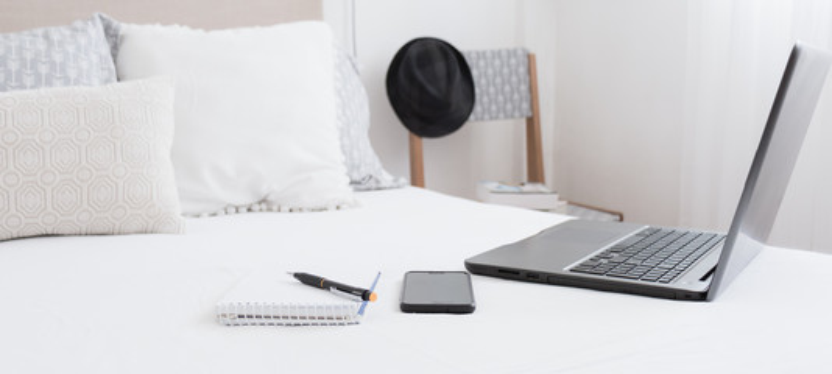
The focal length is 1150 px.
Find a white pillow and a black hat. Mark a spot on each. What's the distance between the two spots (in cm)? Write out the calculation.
White pillow: at (246, 112), depth ≈ 230.5 cm
Black hat: at (430, 88), depth ≈ 314.4 cm
Gap in the image plane ≈ 39.9 cm
Depth gap = 314.4 − 230.5 = 83.9 cm
Total distance = √(gap in the image plane² + depth gap²) = √(39.9² + 83.9²) = 92.9 cm
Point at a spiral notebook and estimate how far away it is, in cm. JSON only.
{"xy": [285, 303], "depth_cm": 152.9}
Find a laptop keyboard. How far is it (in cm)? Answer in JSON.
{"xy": [652, 254], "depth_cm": 175.7}
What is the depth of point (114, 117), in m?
2.05
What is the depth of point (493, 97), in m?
3.32
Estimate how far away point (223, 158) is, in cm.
226.6
